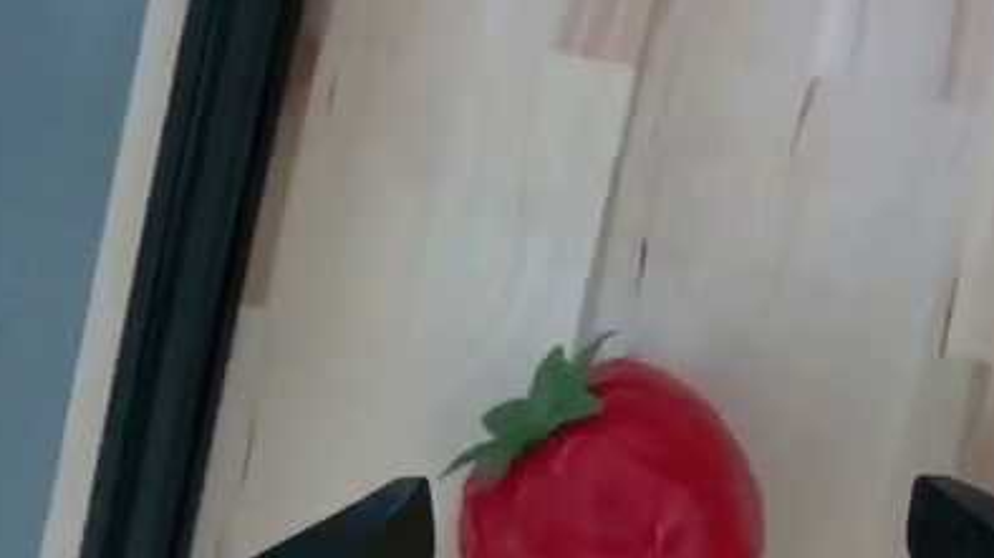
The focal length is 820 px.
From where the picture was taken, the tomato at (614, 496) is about 0.157 meters away.
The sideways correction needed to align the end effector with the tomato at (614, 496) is 0.007 meters left.
